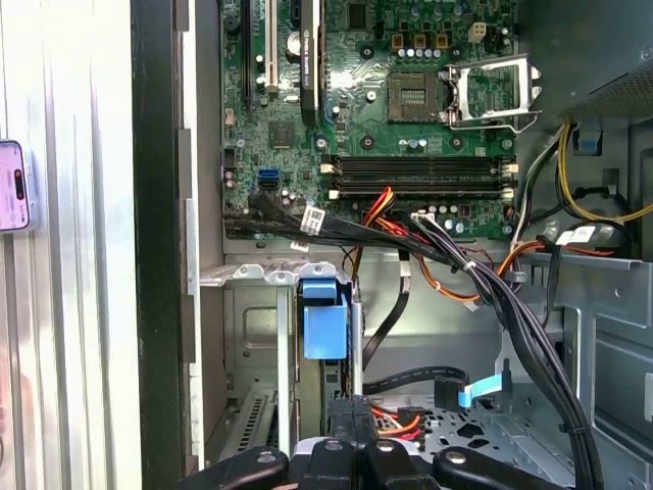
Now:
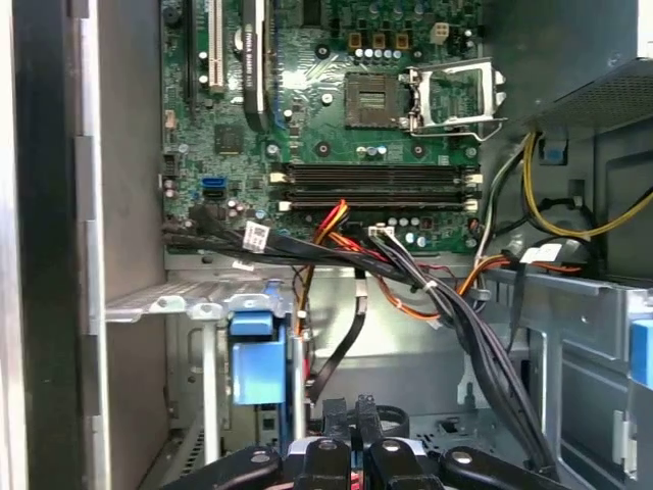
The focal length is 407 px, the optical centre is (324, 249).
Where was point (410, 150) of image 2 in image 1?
[449, 143]
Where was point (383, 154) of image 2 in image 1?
[423, 147]
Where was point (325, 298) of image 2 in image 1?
[368, 282]
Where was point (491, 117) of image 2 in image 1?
[526, 110]
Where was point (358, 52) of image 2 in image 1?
[400, 52]
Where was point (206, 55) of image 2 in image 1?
[262, 58]
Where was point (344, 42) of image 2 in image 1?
[387, 43]
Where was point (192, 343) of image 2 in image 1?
[246, 321]
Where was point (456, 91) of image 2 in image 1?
[493, 86]
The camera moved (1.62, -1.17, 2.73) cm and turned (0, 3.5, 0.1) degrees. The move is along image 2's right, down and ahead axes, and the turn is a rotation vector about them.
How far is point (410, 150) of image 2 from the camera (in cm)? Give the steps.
Match in image 1: (449, 143)
Lens distortion: small
Corrected for the turn = (449, 143) rotated by (0, -3.5, -0.1) degrees = (422, 145)
Parallax in x = 422 - 410 = 12 px
Pixels from centre = 422 - 324 = 98 px
Depth = (focal length × move right - pixels from centre × move ahead) / parallax = (407 × 1.62 - 98 × 2.73) / 12 = (659.34 - 267.54) / 12 = 391.8 / 12 = 32.6 cm
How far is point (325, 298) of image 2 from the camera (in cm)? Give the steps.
Match in image 1: (368, 282)
Lens distortion: small
Corrected for the turn = (368, 282) rotated by (0, -3.5, -0.1) degrees = (343, 282)
Parallax in x = 343 - 325 = 18 px
Pixels from centre = 343 - 324 = 19 px
Depth = (focal length × move right - pixels from centre × move ahead) / parallax = (407 × 1.62 - 19 × 2.73) / 18 = (659.34 - 51.87) / 18 = 607.47 / 18 = 33.7 cm
